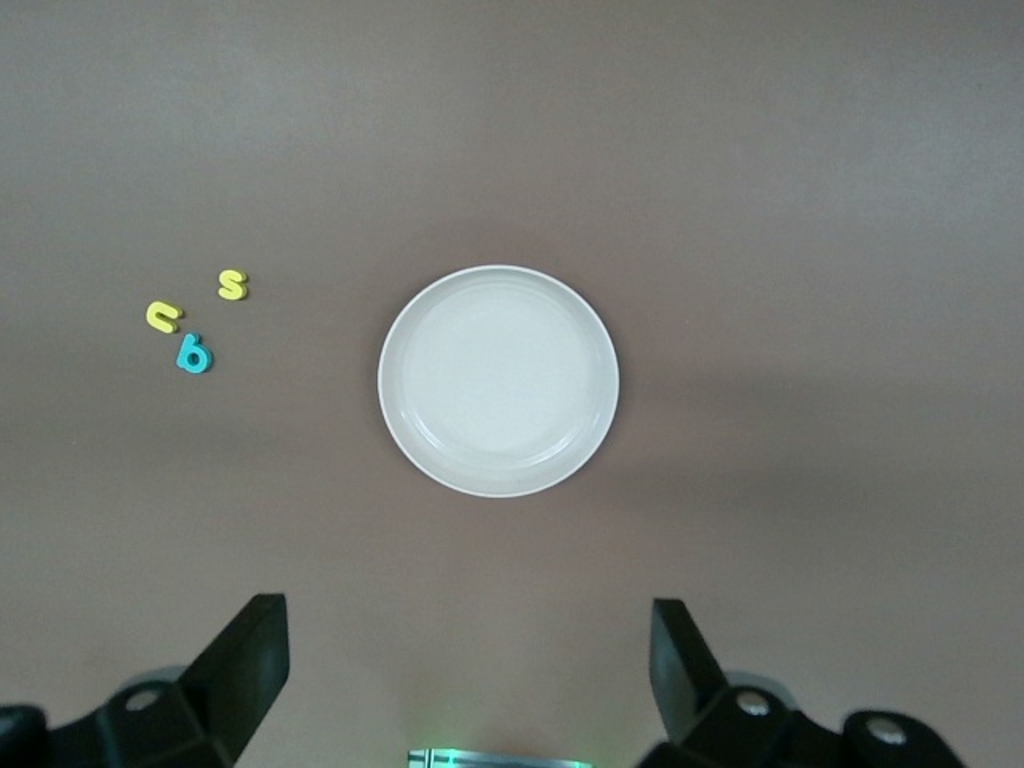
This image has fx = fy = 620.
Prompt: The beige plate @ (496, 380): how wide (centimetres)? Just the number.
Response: 20.0

